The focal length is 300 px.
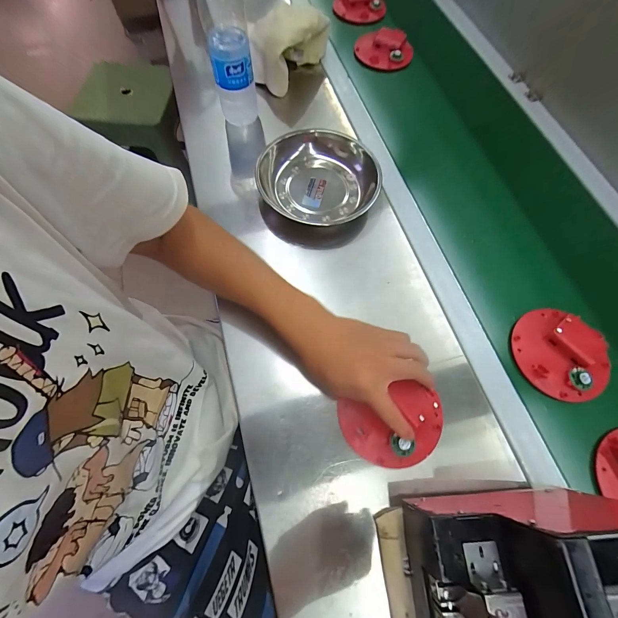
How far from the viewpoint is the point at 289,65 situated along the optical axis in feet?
1.994

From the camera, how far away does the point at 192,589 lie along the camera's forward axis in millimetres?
402

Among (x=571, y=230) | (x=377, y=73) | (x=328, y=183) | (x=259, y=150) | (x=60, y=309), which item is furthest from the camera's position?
(x=571, y=230)

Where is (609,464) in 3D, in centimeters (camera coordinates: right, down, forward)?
(34.7, 17.9, 34.9)

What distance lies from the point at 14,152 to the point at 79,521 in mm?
293

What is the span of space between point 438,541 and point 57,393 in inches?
12.30

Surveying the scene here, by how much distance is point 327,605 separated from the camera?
0.506 m

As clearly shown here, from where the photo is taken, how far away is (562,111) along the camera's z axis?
27.63 inches

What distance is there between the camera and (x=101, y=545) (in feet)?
1.007

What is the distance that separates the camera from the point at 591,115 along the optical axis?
67.7 cm

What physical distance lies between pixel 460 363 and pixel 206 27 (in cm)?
57.7

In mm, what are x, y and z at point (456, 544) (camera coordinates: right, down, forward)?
(119, 190, 245)

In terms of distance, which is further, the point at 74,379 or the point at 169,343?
the point at 169,343

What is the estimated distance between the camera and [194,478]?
0.401 metres

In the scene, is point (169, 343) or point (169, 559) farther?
point (169, 559)

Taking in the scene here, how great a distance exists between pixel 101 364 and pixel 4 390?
0.244 ft

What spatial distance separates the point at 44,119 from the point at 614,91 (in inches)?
38.25

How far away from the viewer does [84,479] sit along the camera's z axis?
257mm

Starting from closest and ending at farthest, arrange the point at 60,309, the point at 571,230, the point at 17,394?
the point at 17,394
the point at 60,309
the point at 571,230

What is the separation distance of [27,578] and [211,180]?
1.800 ft

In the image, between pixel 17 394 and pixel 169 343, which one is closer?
pixel 17 394

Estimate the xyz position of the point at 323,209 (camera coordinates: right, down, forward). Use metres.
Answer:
(0.023, -0.157, 0.475)

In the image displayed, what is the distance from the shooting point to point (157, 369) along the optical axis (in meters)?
0.339
